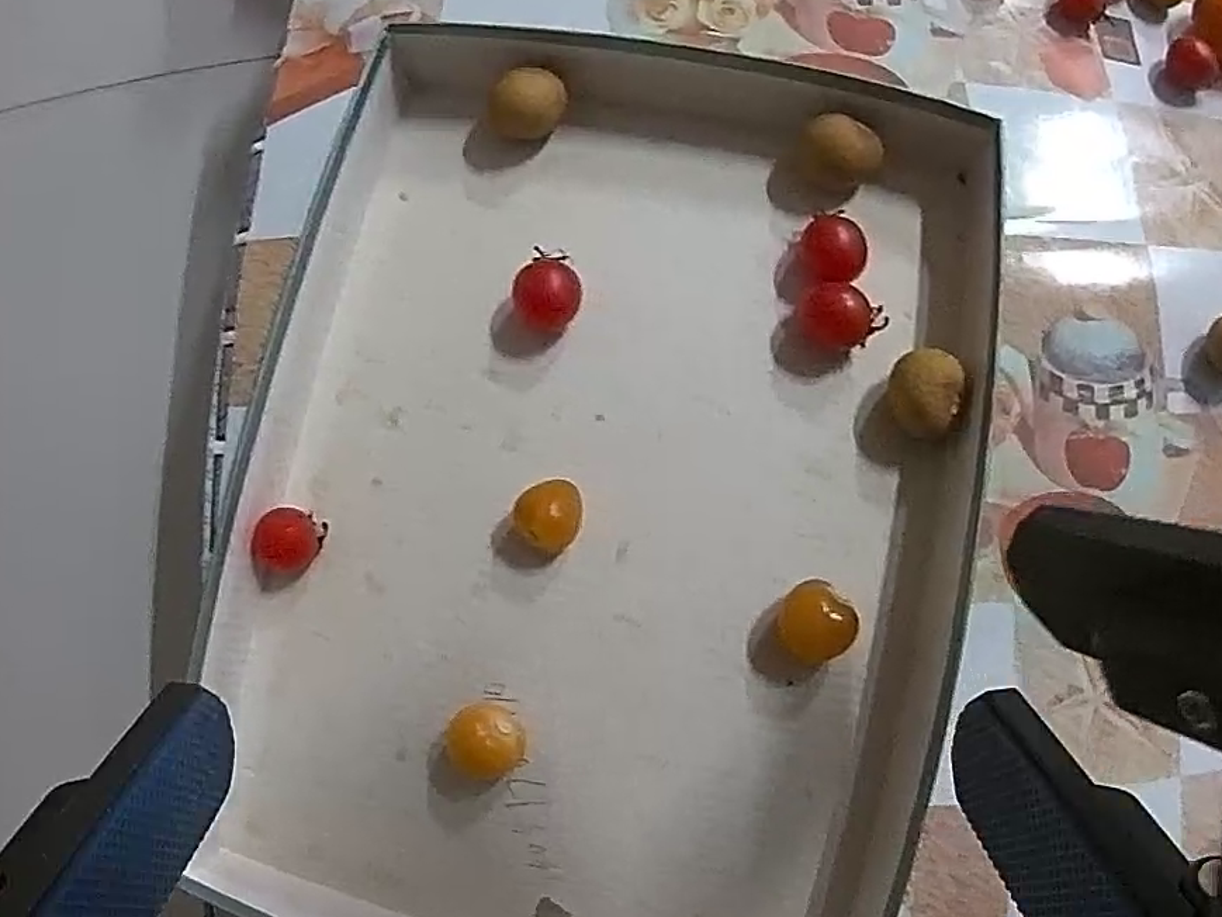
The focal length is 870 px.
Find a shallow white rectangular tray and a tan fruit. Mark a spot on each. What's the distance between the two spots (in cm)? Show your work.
Shallow white rectangular tray: pixel (692, 855), depth ≈ 23.9 cm
Tan fruit: pixel (927, 386), depth ≈ 23.9 cm
Difference in the image plane ≈ 15.6 cm
Depth difference = 23.9 - 23.9 = 0.0 cm
Straight-line distance = √(difference in the image plane² + depth difference²) = √(15.6² + 0.0²) = 15.6 cm
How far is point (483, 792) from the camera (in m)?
0.248
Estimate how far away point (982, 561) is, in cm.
25.6
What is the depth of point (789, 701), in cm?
24.6
